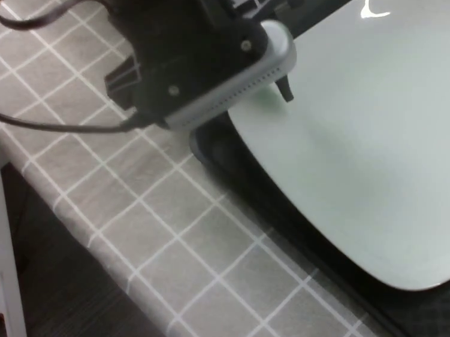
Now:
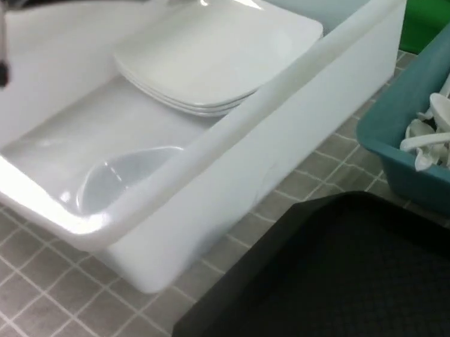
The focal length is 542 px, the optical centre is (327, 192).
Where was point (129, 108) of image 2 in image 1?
out of view
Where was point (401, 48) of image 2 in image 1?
out of view
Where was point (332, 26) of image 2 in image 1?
out of view
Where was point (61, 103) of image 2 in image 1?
out of view
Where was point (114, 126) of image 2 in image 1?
out of view
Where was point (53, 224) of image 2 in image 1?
out of view
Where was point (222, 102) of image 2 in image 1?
out of view
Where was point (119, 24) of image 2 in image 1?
out of view
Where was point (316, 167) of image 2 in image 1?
out of view
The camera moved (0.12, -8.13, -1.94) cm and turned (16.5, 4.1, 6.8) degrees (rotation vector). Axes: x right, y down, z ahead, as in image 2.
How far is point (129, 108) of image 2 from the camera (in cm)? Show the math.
Same point in image 1: out of view, so can't triangulate
Depth ≈ 72.5 cm
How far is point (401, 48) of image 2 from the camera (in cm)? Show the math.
Same point in image 1: out of view, so can't triangulate
Depth ≈ 79.0 cm
